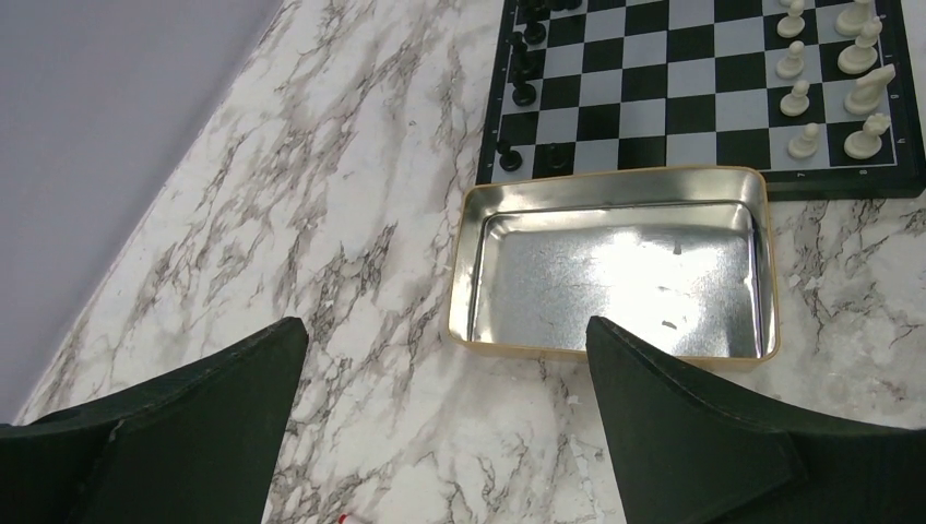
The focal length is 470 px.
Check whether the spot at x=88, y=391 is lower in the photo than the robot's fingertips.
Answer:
yes
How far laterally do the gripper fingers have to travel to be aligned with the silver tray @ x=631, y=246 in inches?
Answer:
4.9 inches right
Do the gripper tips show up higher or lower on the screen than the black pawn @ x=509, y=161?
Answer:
lower
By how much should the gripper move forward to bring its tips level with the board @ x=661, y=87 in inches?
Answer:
about 9.7 inches
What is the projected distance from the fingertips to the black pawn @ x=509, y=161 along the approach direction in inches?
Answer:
about 8.7 inches
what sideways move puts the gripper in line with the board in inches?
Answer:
6.1 inches right
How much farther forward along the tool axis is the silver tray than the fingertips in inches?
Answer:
about 5.6 inches
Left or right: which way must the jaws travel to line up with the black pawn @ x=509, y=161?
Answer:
right
